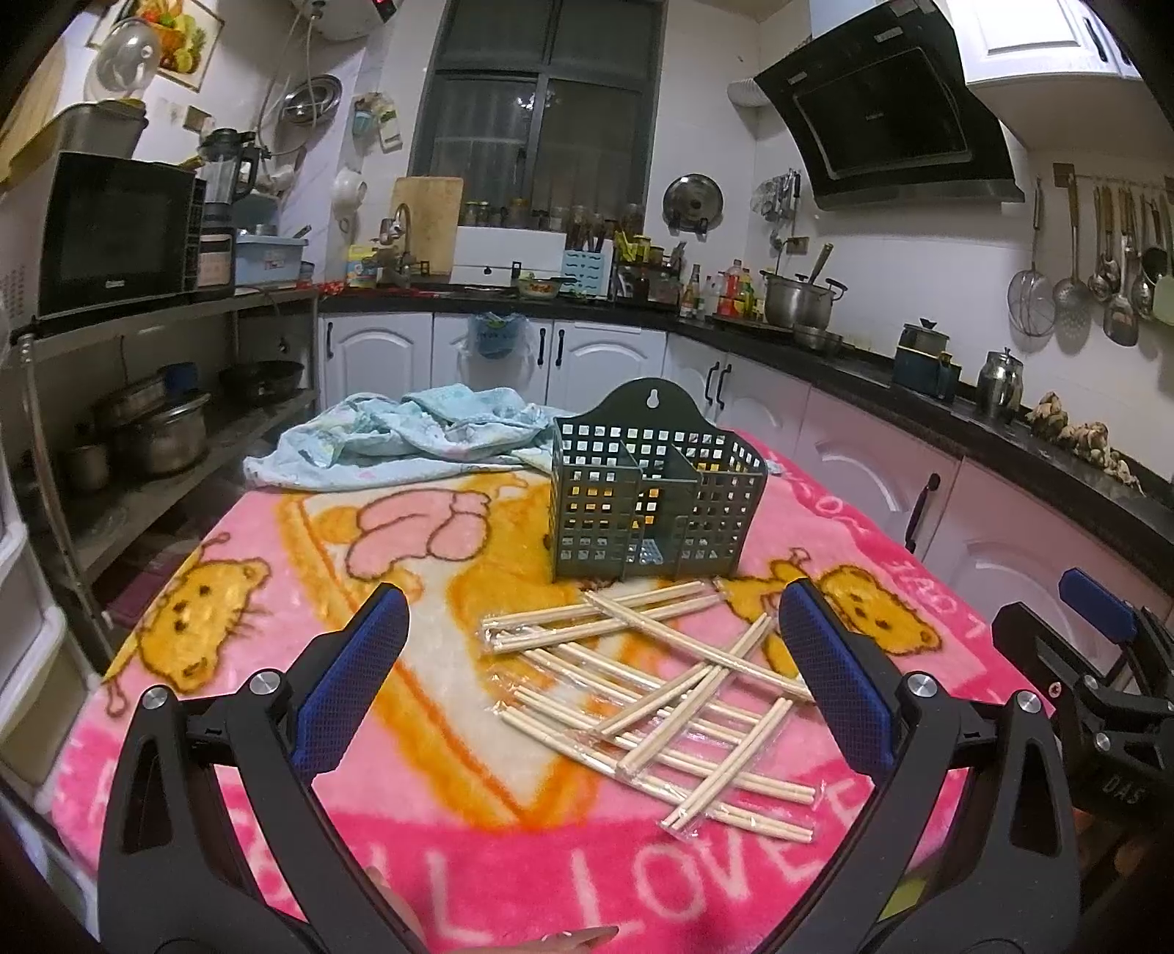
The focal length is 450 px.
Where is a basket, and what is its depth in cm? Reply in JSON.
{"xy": [658, 492], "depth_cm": 36.7}
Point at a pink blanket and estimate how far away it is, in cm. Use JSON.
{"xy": [503, 842], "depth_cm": 15.8}
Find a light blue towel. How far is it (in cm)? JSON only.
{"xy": [442, 432], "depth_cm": 59.2}
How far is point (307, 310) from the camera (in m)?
1.26
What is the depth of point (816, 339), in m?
0.97
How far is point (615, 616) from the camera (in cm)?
32.2
